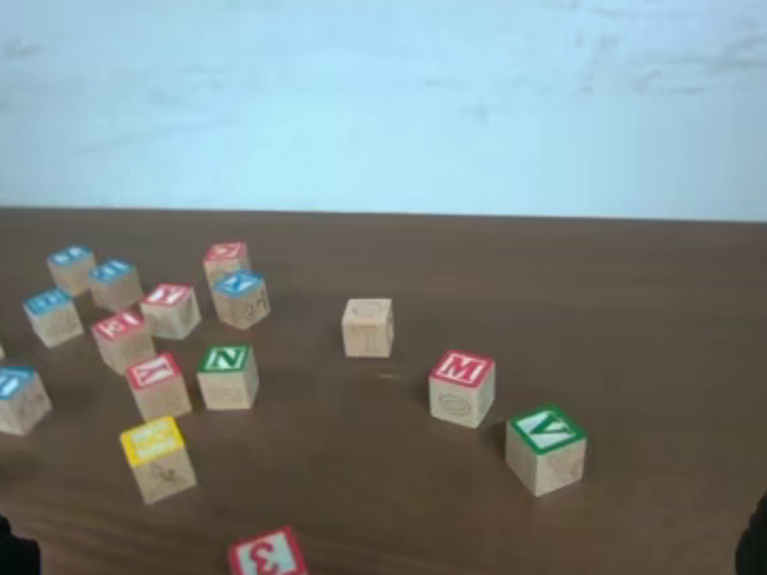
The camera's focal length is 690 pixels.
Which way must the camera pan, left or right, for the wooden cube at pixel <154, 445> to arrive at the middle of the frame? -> Left.
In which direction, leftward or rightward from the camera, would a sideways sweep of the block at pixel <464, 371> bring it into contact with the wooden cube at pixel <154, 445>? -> Leftward.
